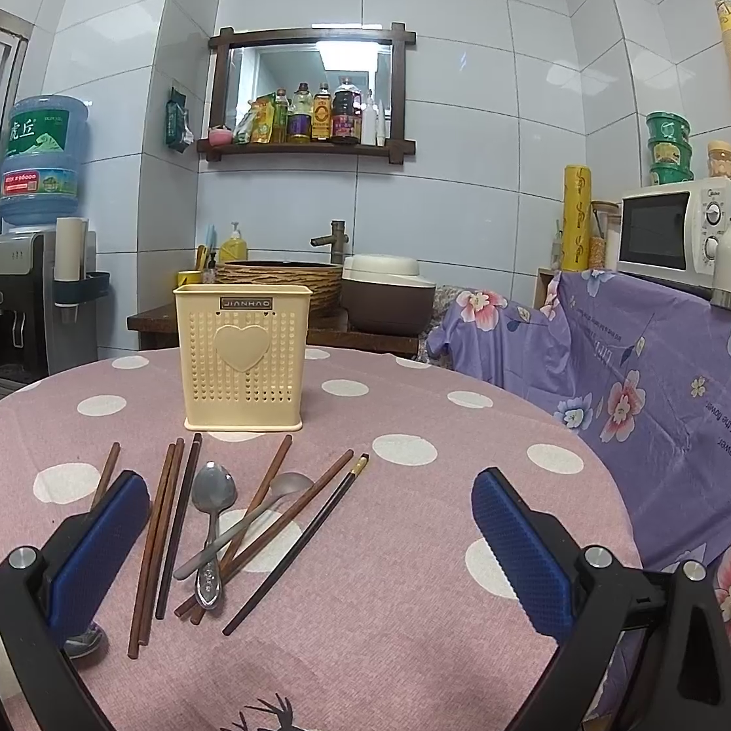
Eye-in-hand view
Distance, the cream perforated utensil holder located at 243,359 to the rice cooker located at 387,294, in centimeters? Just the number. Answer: 57.4
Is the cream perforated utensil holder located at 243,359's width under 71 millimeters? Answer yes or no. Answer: No
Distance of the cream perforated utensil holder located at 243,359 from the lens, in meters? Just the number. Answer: 0.419
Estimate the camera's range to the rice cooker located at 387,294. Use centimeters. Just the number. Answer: 91.4
